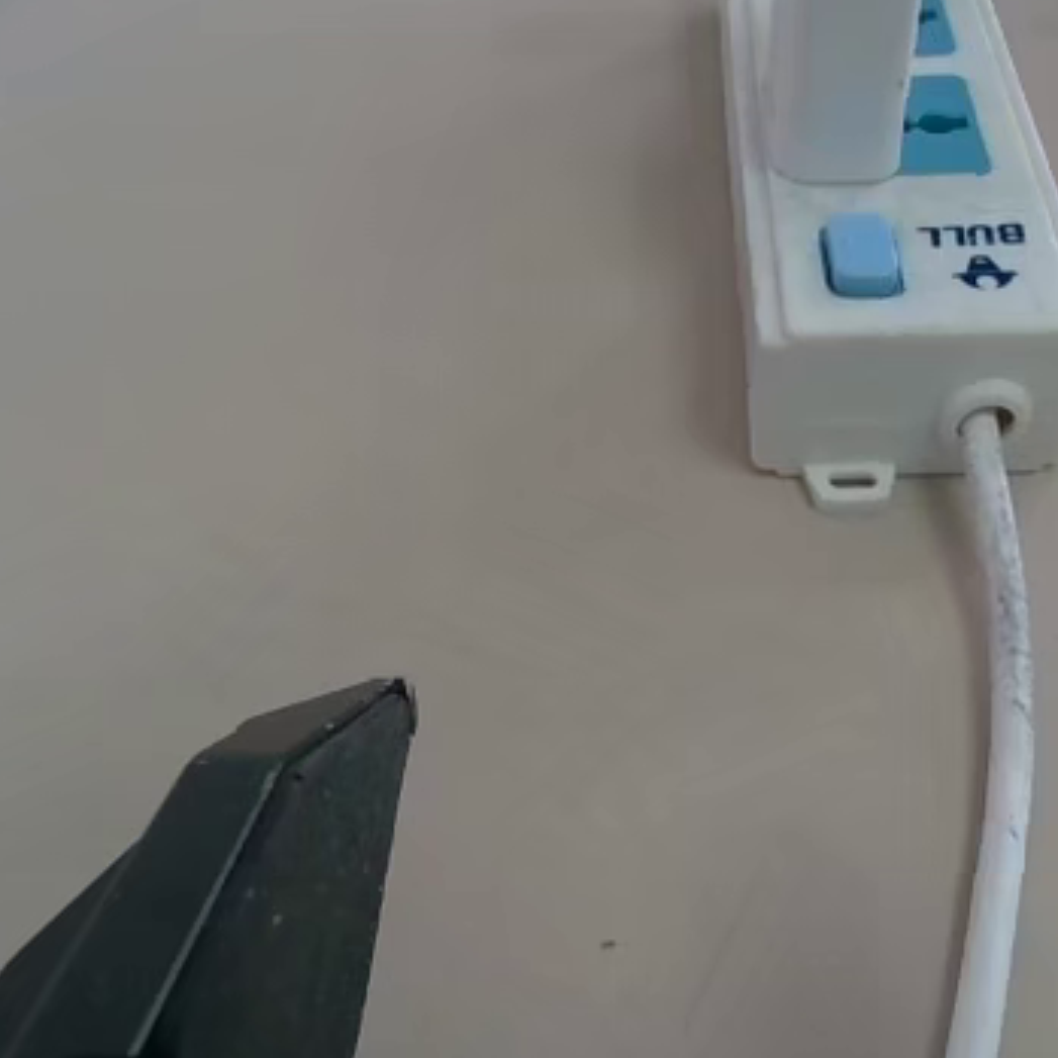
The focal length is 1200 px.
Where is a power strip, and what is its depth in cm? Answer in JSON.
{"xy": [917, 295], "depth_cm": 19.2}
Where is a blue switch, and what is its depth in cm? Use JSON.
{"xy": [856, 237], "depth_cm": 19.6}
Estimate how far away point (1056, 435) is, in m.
0.20
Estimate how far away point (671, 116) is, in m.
0.28
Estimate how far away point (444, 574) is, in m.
0.20
